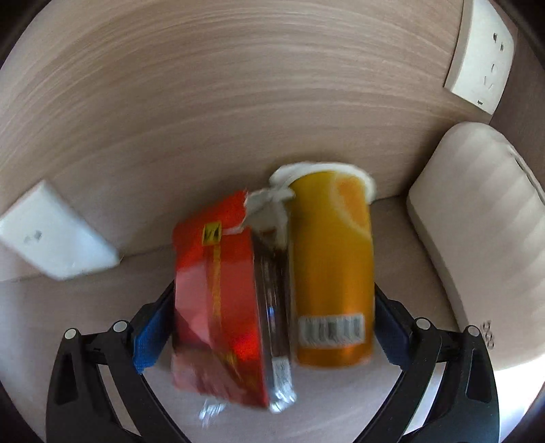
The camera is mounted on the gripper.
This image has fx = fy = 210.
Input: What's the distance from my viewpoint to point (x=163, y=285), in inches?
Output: 4.6 inches
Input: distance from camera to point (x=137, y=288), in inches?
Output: 4.5 inches
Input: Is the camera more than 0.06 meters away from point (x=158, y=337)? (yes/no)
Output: Yes
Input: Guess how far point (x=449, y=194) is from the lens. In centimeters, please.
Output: 9.5 centimeters
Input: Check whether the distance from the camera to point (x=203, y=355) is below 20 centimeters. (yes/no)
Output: Yes
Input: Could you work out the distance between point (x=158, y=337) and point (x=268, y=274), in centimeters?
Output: 5.9 centimeters
